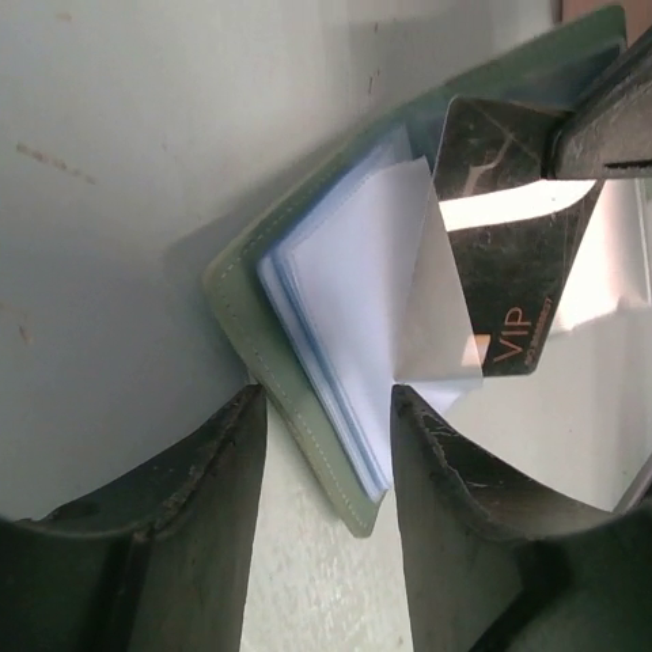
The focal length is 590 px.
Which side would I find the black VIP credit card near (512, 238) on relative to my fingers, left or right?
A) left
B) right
B) right
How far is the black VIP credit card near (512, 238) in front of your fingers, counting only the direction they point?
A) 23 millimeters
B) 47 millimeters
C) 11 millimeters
B) 47 millimeters
